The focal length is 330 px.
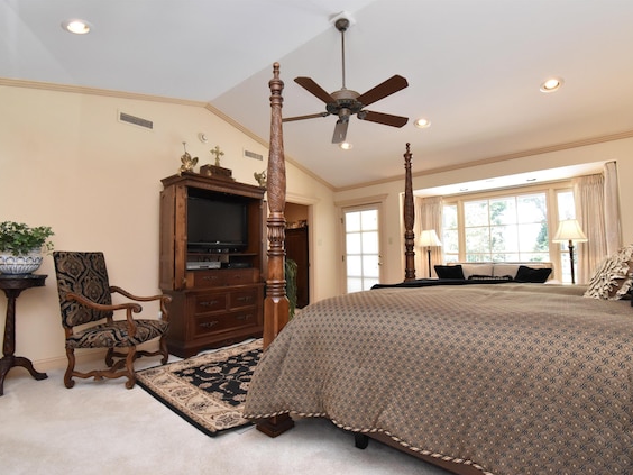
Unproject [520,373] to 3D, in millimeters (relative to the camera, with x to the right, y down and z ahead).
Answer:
(706, 471, 1157)

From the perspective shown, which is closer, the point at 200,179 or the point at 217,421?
the point at 217,421

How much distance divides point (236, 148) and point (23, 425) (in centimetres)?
367

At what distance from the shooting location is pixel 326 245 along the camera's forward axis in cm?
625

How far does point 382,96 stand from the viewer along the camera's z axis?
2482 millimetres

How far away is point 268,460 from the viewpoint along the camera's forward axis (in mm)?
1631

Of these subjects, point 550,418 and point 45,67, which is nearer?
point 550,418

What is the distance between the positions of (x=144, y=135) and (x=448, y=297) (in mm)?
3633

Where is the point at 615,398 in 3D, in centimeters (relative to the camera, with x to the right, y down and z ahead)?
(91, 49, 102)

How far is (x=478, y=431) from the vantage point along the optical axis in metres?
1.21

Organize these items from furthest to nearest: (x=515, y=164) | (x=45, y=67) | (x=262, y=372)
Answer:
(x=515, y=164), (x=45, y=67), (x=262, y=372)

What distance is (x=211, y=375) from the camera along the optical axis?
2.83m

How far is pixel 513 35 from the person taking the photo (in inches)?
110

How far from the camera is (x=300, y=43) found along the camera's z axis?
3122mm

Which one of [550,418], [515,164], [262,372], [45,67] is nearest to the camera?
[550,418]

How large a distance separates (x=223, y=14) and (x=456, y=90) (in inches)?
94.5

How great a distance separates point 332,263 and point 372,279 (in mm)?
832

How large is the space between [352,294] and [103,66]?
9.99 feet

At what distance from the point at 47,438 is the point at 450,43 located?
13.4 ft

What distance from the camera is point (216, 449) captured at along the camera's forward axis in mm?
1736

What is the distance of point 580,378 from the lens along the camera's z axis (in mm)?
1068

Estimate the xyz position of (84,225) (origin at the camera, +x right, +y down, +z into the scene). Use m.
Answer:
(-2.32, -0.12, 3.33)

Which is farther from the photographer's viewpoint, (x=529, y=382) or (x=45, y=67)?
(x=45, y=67)
